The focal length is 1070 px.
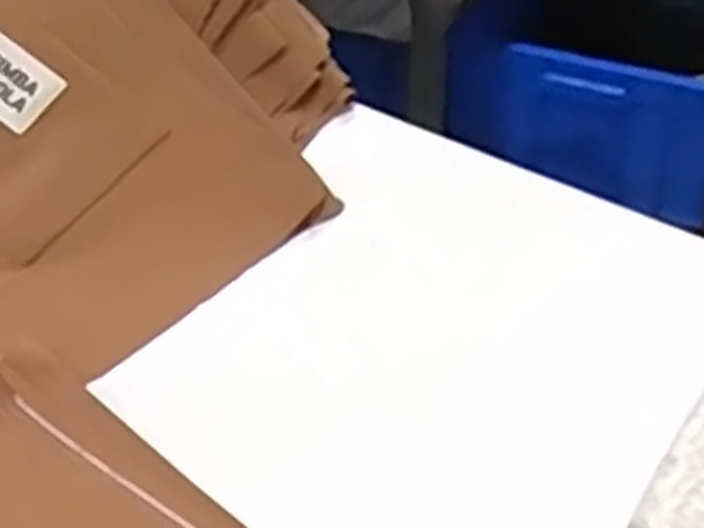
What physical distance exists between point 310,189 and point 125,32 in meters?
0.14

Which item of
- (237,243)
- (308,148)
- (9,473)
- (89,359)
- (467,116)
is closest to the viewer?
(9,473)

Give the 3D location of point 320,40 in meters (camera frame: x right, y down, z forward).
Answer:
(-0.019, -0.139, 0.665)

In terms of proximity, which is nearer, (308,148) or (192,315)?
(192,315)

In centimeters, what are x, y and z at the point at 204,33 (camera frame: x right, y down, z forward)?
(-8.7, -13.7, 62.8)

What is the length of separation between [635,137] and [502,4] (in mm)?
250

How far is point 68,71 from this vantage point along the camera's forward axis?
1.892 ft

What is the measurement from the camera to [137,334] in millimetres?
502

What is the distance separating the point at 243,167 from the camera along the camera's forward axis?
0.58 m

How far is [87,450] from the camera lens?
44.3cm

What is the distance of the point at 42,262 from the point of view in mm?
537

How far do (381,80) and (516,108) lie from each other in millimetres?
204

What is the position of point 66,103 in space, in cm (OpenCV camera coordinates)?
(-15.7, -8.9, 57.7)

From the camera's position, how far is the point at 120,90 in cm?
57.9

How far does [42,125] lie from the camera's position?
574 millimetres

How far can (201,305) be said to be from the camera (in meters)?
0.52

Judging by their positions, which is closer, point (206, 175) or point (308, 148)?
point (206, 175)

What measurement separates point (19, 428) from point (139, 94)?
213 millimetres

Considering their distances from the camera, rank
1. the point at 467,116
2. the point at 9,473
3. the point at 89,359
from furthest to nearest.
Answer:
the point at 467,116 > the point at 89,359 > the point at 9,473

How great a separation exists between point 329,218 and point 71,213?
0.14 metres

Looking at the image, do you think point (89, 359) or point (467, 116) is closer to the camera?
point (89, 359)

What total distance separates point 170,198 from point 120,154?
0.123ft

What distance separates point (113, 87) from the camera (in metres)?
0.58
